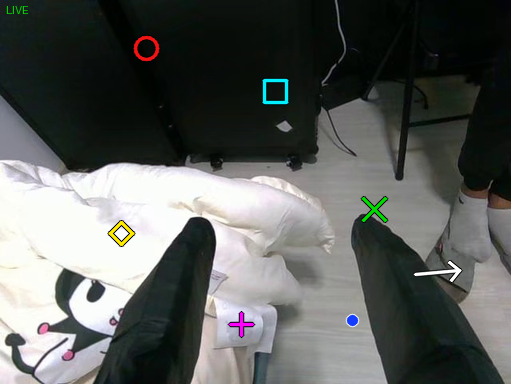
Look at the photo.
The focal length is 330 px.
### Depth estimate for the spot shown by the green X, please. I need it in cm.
94.8

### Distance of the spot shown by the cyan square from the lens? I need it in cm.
88.0

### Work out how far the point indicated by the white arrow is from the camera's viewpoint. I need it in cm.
77.4

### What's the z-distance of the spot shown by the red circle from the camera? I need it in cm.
83.3

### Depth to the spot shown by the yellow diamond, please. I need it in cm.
35.2

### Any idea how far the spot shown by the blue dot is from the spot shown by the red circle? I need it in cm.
84.2

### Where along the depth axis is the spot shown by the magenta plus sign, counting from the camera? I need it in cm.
37.0

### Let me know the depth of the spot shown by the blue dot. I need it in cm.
77.6

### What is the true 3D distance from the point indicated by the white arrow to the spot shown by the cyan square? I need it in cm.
63.3

